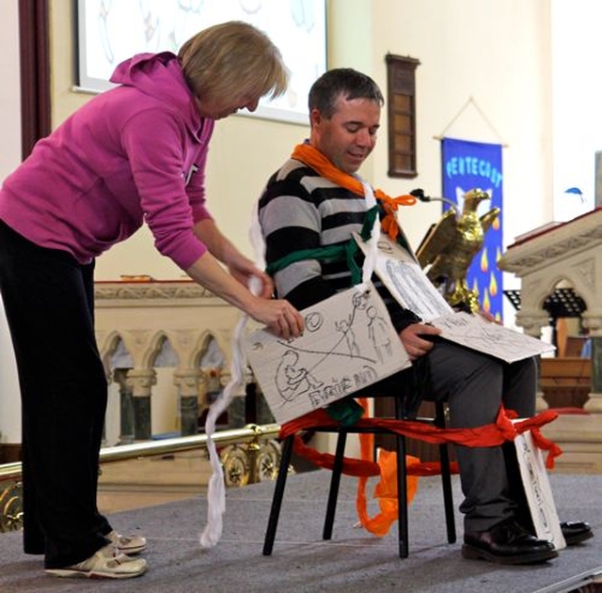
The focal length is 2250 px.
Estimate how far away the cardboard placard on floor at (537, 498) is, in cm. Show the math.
Opposite edges: (526, 431), (557, 551)
True size ≈ 27.6 cm
Size in pixels = √((557 - 526)² + (551 - 431)²) = 124 px
Depth = focal length · true size / size in pixels = 2250 · 27.6 / 124 = 500.8 cm
